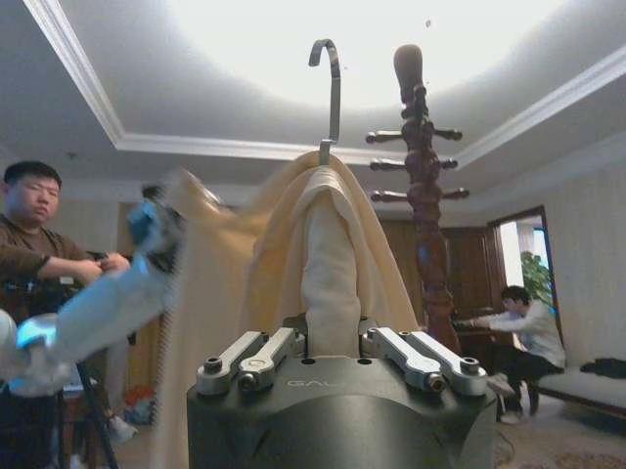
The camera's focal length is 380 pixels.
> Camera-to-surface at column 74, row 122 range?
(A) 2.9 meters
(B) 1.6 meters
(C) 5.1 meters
(A) 2.9 meters
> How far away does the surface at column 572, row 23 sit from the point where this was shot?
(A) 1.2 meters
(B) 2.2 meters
(B) 2.2 meters
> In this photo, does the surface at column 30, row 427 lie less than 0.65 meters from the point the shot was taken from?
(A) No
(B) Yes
(A) No
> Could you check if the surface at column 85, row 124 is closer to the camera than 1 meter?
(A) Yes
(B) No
(B) No
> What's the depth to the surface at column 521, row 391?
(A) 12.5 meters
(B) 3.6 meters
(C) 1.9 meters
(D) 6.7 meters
(B) 3.6 meters
